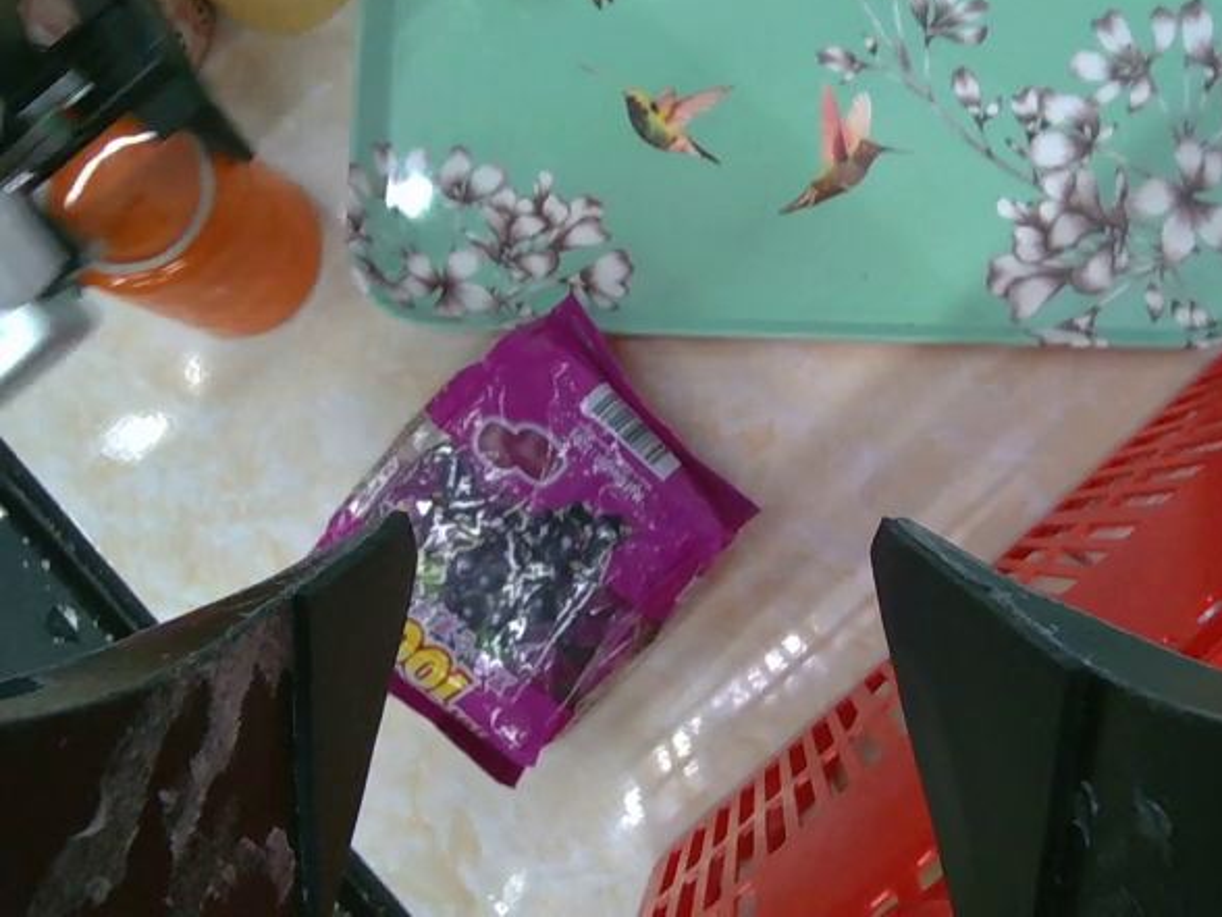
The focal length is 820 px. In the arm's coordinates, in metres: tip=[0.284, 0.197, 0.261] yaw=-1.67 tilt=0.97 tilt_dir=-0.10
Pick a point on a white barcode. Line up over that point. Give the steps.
White barcode: at (603, 402)
Where the gripper would land: (648, 519)
Error right in the picture ≈ -0.019 m
Error up in the picture ≈ 0.047 m
Picture right, in the arm's axes = (cos(yaw), sin(yaw)) = (cos(-1.67), sin(-1.67)) = (-0.099, -0.995)
Picture up, in the arm's axes = (-sin(yaw), cos(yaw)) = (0.995, -0.099)
Move = error right * picture right + error up * picture up = -0.019 * (-0.099, -0.995) + 0.047 * (0.995, -0.099) = (0.049, 0.014) m
Target = tip + move = (0.284, 0.197) + (0.049, 0.014) = (0.333, 0.211) m
Length of the move = sqrt(0.049^2 + 0.014^2) = 0.051 m
Lined up before the move (within 0.02 m)? 0.051 >= 0.02, so no
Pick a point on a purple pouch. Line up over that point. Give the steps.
Purple pouch: at (566, 516)
Where the gripper would land: (648, 519)
Error right in the picture ≈ -0.033 m
Error up in the picture ≈ 0.001 m
Picture right, in the arm's axes = (cos(yaw), sin(yaw)) = (cos(-1.67), sin(-1.67)) = (-0.099, -0.995)
Picture up, in the arm's axes = (-sin(yaw), cos(yaw)) = (0.995, -0.099)
Move = error right * picture right + error up * picture up = -0.033 * (-0.099, -0.995) + 0.001 * (0.995, -0.099) = (0.004, 0.033) m
Target = tip + move = (0.284, 0.197) + (0.004, 0.033) = (0.288, 0.230) m
Length of the move = sqrt(0.004^2 + 0.033^2) = 0.033 m
Lined up before the move (within 0.02 m)? 0.033 >= 0.02, so no
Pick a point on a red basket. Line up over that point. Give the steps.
Red basket: at (1193, 541)
Where the gripper would land: (648, 519)
Error right in the picture ≈ 0.168 m
Error up in the picture ≈ -0.004 m
Picture right, in the arm's axes = (cos(yaw), sin(yaw)) = (cos(-1.67), sin(-1.67)) = (-0.099, -0.995)
Picture up, in the arm's axes = (-sin(yaw), cos(yaw)) = (0.995, -0.099)
Move = error right * picture right + error up * picture up = 0.168 * (-0.099, -0.995) + (-0.004) * (0.995, -0.099) = (-0.021, -0.167) m
Target = tip + move = (0.284, 0.197) + (-0.021, -0.167) = (0.263, 0.030) m
Length of the move = sqrt((-0.021)^2 + (-0.167)^2) = 0.168 m
Lined up before the move (within 0.02 m)? 0.168 >= 0.02, so no
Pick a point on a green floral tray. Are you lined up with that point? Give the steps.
Green floral tray: at (815, 127)
Where the gripper would land: (648, 519)
Error right in the picture ≈ 0.080 m
Error up in the picture ≈ 0.191 m
Picture right, in the arm's axes = (cos(yaw), sin(yaw)) = (cos(-1.67), sin(-1.67)) = (-0.099, -0.995)
Picture up, in the arm's axes = (-sin(yaw), cos(yaw)) = (0.995, -0.099)
Move = error right * picture right + error up * picture up = 0.080 * (-0.099, -0.995) + 0.191 * (0.995, -0.099) = (0.182, -0.099) m
Target = tip + move = (0.284, 0.197) + (0.182, -0.099) = (0.466, 0.098) m
Length of the move = sqrt(0.182^2 + (-0.099)^2) = 0.207 m
Lined up (within 0.02 m)? 0.207 >= 0.02, so no
